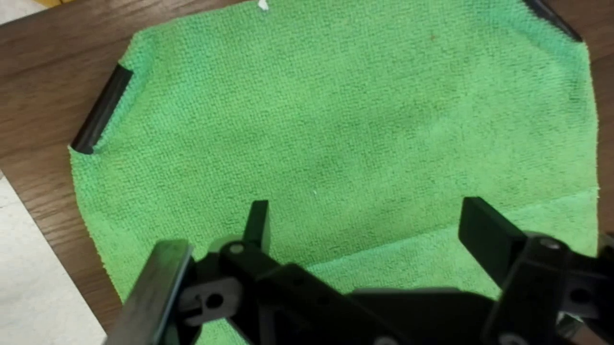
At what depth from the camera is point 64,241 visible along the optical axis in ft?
0.656

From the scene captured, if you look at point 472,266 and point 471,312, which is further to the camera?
point 472,266

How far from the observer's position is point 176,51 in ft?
0.574

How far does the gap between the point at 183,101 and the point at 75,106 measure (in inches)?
2.17

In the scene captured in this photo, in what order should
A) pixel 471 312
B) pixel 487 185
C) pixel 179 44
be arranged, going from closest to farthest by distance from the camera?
pixel 471 312
pixel 179 44
pixel 487 185

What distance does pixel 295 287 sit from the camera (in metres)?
0.088

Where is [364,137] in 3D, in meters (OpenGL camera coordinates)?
(0.031, 0.020, -0.195)

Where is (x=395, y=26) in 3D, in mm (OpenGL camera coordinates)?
(45, 76, -180)

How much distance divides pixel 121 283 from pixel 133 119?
0.326ft

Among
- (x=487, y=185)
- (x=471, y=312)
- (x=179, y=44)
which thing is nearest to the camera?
(x=471, y=312)

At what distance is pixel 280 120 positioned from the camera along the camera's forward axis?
188mm

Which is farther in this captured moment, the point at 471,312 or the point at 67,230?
the point at 67,230

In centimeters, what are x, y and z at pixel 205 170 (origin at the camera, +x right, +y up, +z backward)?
(-5.6, 0.2, -19.2)

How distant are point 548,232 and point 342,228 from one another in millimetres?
128

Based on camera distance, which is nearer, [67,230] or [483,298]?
[483,298]

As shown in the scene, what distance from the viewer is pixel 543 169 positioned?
0.684 ft

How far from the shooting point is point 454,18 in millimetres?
180

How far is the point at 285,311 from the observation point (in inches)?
3.32

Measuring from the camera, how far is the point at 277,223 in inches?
8.06

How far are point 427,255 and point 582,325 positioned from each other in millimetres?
121

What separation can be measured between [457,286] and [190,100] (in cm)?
19.6

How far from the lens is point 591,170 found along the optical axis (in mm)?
210

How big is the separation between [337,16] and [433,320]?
148 mm
